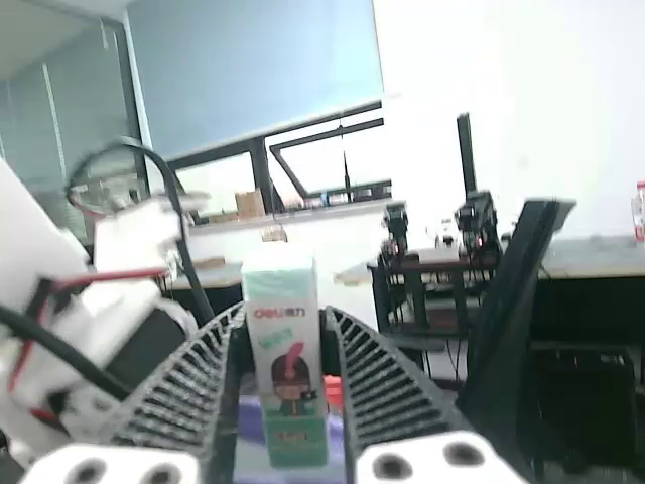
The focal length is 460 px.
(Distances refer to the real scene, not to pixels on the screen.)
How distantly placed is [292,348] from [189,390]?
0.029 metres

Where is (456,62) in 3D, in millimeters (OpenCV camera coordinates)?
(503, -632, 1654)

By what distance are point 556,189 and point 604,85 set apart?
353 mm

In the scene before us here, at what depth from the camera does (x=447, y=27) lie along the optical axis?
1.646m

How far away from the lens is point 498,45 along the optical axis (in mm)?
1579

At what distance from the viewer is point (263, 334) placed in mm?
114

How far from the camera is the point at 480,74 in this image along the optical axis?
162.4cm

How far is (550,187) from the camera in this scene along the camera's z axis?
1.588 m

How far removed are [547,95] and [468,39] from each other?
1.106 feet

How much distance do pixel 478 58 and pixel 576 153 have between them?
468 mm

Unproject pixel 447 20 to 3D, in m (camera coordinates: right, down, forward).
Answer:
(0.470, -0.775, 1.642)

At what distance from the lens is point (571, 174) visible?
154.9 cm

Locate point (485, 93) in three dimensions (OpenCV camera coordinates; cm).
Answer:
(60.0, -51.1, 162.9)

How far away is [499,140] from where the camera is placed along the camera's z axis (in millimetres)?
1638

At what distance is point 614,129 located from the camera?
1467 mm

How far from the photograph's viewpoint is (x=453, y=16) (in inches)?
64.24

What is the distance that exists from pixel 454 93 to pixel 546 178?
17.64 inches
